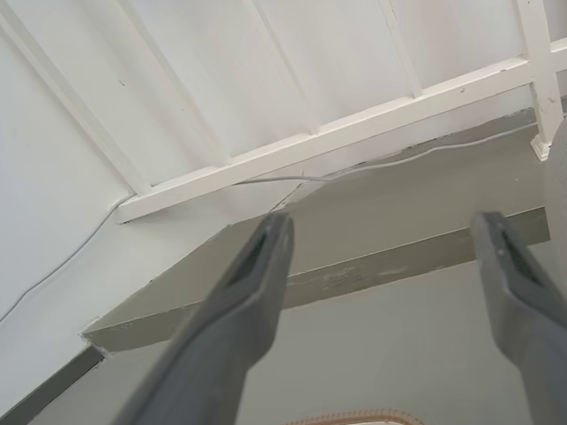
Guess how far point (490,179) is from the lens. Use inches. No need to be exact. The depth is 30 inches.
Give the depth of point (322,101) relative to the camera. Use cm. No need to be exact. Close to 103 centimeters.
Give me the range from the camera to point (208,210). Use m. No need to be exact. Point (208,210) sits about 1.11 meters away.
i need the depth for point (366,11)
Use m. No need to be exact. Maybe 0.90 meters.
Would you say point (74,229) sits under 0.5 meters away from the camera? No
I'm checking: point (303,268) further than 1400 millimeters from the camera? No
